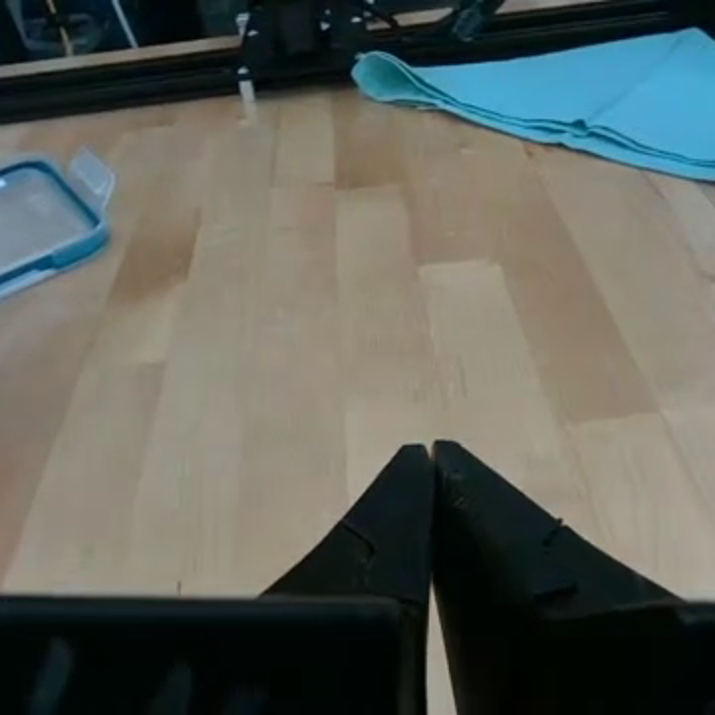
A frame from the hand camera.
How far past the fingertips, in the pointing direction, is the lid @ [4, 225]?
The lid @ [4, 225]: 36 cm.
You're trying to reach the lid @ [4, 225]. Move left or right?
I'd say left.
